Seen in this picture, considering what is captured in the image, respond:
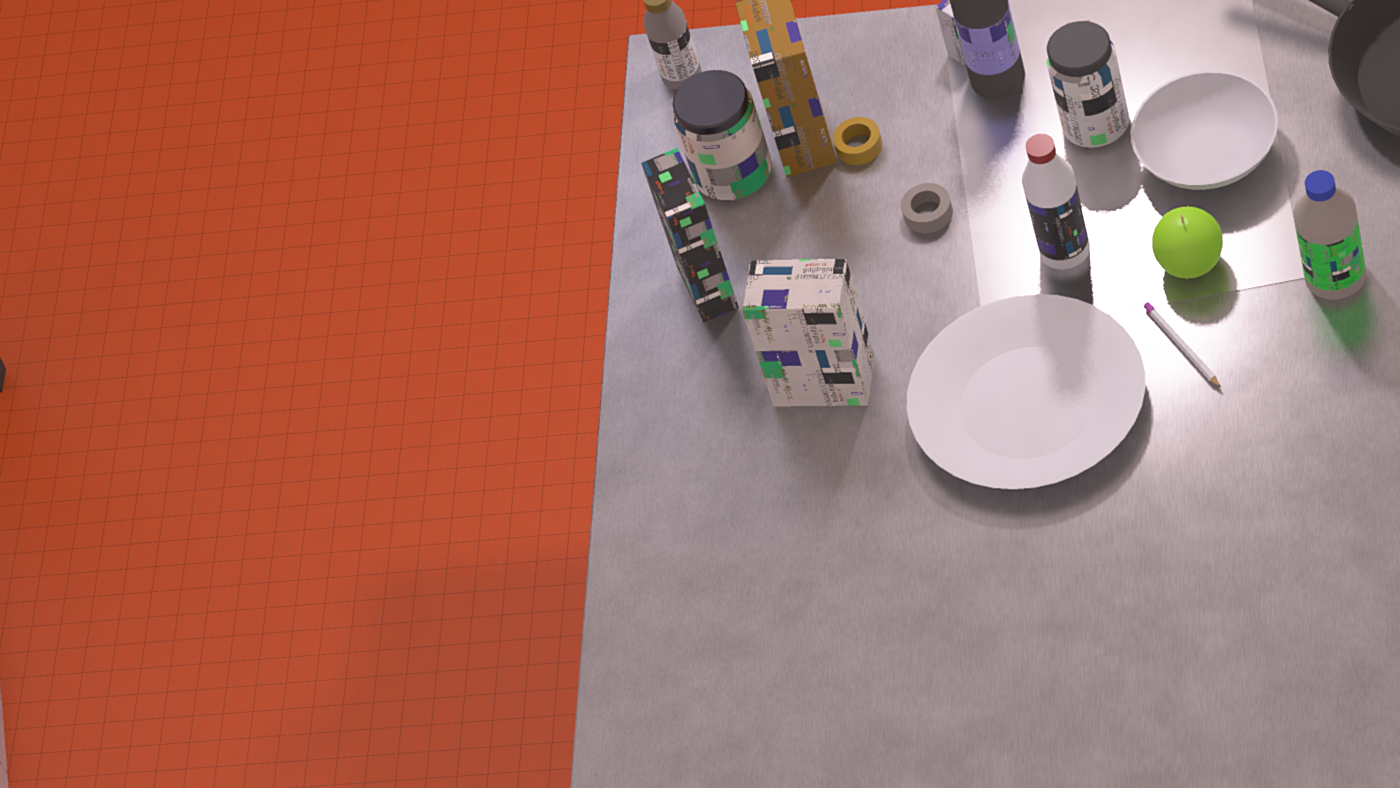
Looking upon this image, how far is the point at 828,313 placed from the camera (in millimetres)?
4853

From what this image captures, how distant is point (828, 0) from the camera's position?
6293 mm

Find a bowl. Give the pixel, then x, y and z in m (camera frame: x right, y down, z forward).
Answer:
[1204, 129], at (0.530, -0.278, 5.092)

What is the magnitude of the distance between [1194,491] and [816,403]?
414 millimetres

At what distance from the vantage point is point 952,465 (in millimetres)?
4879

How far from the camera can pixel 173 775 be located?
577.2 cm

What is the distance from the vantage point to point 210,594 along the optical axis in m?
5.923

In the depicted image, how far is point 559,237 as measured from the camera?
6.148 metres

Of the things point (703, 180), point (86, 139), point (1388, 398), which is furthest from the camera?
point (86, 139)

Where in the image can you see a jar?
(721,135)

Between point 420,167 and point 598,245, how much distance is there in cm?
29.2

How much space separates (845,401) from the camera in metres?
4.972

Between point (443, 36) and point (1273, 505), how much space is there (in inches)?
76.00

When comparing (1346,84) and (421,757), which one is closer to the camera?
(1346,84)

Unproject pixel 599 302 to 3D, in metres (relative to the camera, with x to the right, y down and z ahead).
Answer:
(-0.126, -0.115, 6.070)

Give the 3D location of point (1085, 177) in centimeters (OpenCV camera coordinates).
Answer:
(40.5, -22.8, 509.2)

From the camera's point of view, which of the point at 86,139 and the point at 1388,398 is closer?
the point at 1388,398

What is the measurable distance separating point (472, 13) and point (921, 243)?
1469 millimetres

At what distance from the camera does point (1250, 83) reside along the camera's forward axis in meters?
5.066
